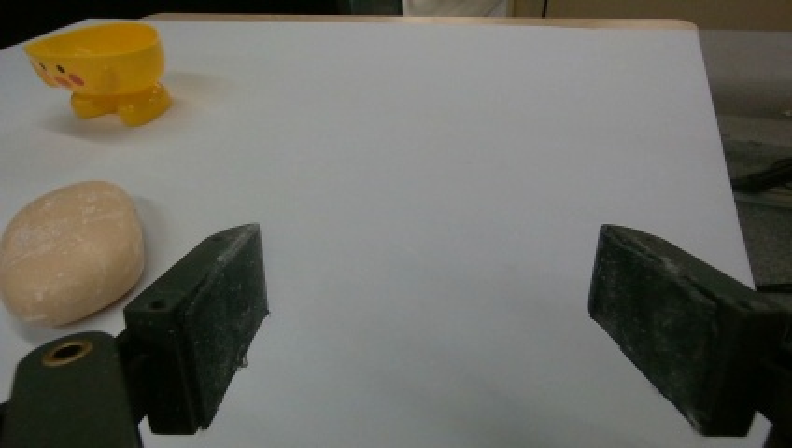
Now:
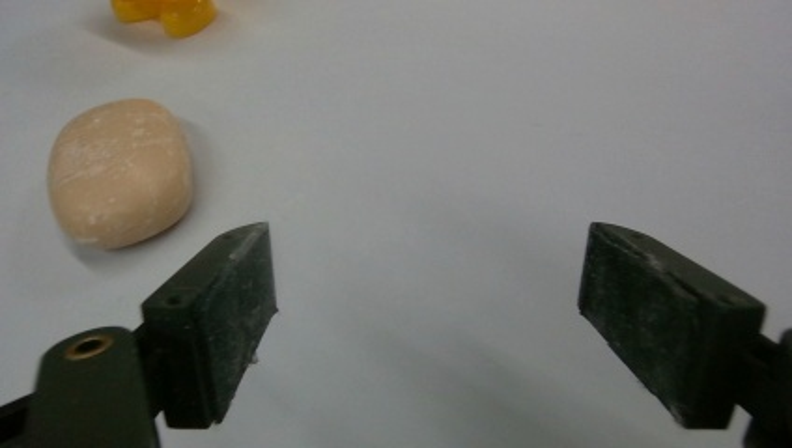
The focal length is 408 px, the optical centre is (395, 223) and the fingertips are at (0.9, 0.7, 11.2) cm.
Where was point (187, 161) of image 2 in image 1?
[138, 231]
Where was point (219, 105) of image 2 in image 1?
[173, 180]
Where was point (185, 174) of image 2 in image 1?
[136, 243]
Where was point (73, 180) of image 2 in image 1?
[22, 260]
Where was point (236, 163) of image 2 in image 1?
[188, 230]
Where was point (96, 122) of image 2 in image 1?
[47, 205]
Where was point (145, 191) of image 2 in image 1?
[95, 262]
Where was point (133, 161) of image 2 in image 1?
[83, 236]
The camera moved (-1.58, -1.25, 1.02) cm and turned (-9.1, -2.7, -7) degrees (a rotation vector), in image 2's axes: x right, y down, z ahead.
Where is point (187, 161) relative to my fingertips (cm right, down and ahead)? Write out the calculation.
Same point in image 1: (138, 231)
Lens distortion: small
Without the rotation = (138, 231) rotated by (9.1, 2.7, 7) degrees = (165, 137)
Disparity in y = 137 − 161 = -24 px
Pixels from centre = 137 − 223 = -86 px
Depth = (focal length × move down − pixels from centre × move ahead) / disparity = (408 × (-1.25) − (-86) × 1.02) / (-24) = (-510 − (-87.72)) / (-24) = -422.28 / (-24) = 17.6 cm
Right of the camera = (x − centre x) × depth / focal length = (187 − 395) × 17.6 / 408 = -9.0 cm
Down from the camera = (y − centre y) × depth / focal length = (161 − 223) × 17.6 / 408 = -2.7 cm
From the fingertips = (right, down, depth) − fingertips = (-9.0, -2.7, 17.6) − (0.9, 0.7, 11.2) = (-9.9, -3.4, 6.4) cm
Would closing now pinch that exact spot? no
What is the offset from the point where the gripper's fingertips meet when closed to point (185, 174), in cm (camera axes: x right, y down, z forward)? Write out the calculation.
Same point in image 1: (136, 243)
Lens distortion: small
Without the rotation = (136, 243) rotated by (9.1, 2.7, 7) degrees = (163, 148)
Disparity in y = 148 − 174 = -26 px
Pixels from centre = 148 − 223 = -75 px
Depth = (focal length × move down − pixels from centre × move ahead) / disparity = (408 × (-1.25) − (-75) × 1.02) / (-26) = (-510 − (-76.5)) / (-26) = -433.5 / (-26) = 16.7 cm
Right of the camera = (x − centre x) × depth / focal length = (185 − 395) × 16.7 / 408 = -8.6 cm
Down from the camera = (y − centre y) × depth / focal length = (174 − 223) × 16.7 / 408 = -2.0 cm
From the fingertips = (right, down, depth) − fingertips = (-8.6, -2.0, 16.7) − (0.9, 0.7, 11.2) = (-9.5, -2.7, 5.5) cm
Would closing now pinch that exact spot? no
